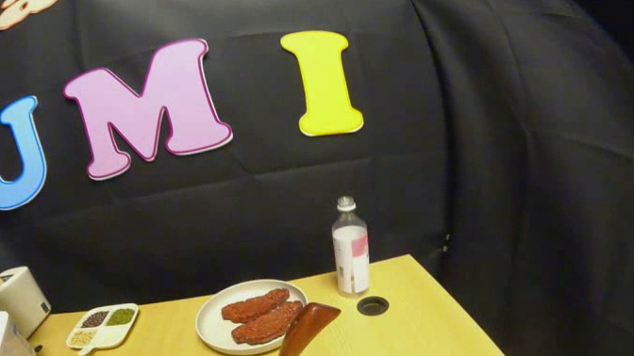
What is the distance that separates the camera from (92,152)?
547 mm

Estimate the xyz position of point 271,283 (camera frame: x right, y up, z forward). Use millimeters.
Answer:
(-81, -220, 525)

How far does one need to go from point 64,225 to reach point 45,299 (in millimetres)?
243

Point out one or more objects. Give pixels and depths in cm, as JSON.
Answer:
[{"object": "small bottle", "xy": [350, 245], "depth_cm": 46.4}, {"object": "wooden spoon", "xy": [297, 347], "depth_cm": 21.5}]

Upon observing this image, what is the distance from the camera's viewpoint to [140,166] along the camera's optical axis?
1.921ft

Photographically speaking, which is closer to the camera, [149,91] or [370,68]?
[149,91]

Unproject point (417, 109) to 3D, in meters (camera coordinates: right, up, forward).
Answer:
(0.272, 0.214, 0.758)

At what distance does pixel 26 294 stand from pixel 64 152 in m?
0.415

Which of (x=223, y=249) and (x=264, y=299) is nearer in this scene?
(x=264, y=299)

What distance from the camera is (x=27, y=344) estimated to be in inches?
10.24

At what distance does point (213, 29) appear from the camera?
0.597 meters

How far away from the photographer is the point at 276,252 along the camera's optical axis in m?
0.700

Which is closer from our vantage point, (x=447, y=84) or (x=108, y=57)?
(x=108, y=57)

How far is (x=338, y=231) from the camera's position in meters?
0.477

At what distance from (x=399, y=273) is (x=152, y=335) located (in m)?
0.490

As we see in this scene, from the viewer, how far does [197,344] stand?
0.393 m

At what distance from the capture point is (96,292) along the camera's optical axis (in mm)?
578

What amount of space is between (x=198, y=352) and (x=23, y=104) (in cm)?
77.4
